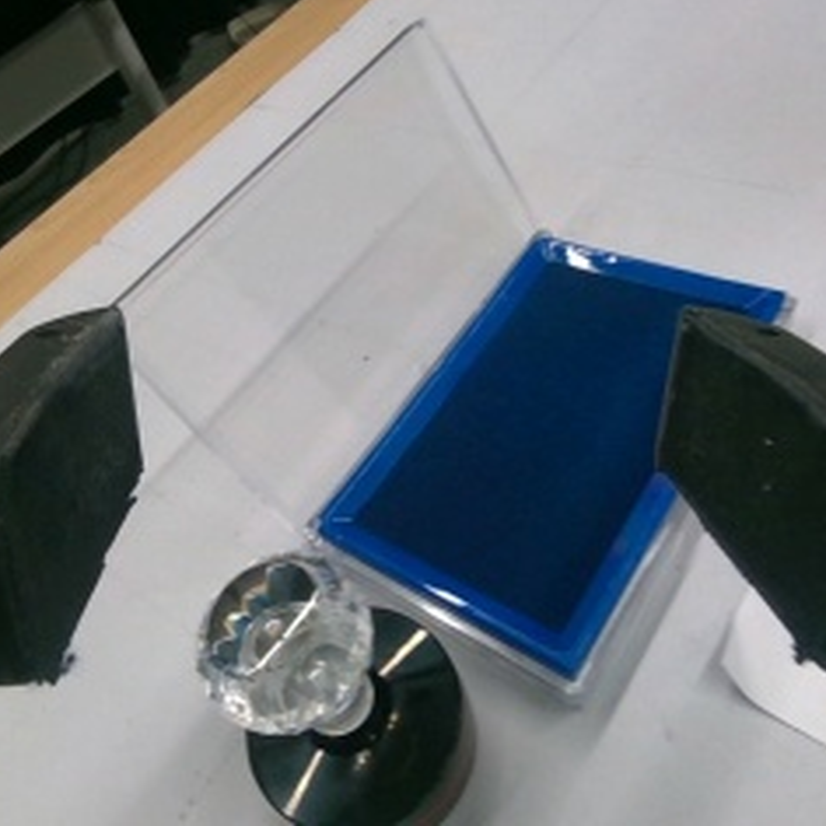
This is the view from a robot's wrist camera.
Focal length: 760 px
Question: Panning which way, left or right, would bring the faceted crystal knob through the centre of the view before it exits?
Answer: left

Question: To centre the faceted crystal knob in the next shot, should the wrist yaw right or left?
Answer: left

